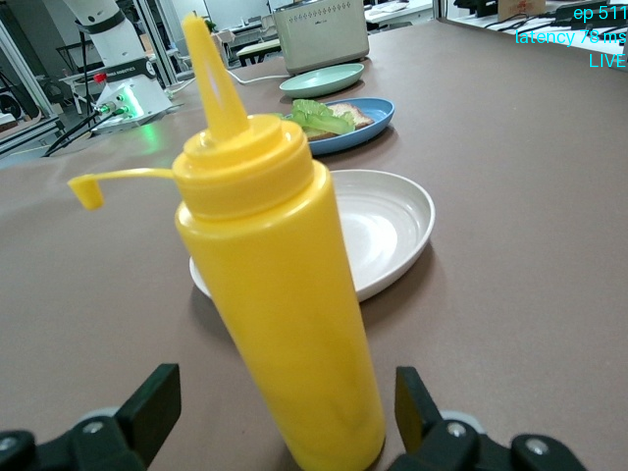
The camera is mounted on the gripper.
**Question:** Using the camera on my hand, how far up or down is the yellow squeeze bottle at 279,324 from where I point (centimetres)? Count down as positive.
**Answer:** -4.0

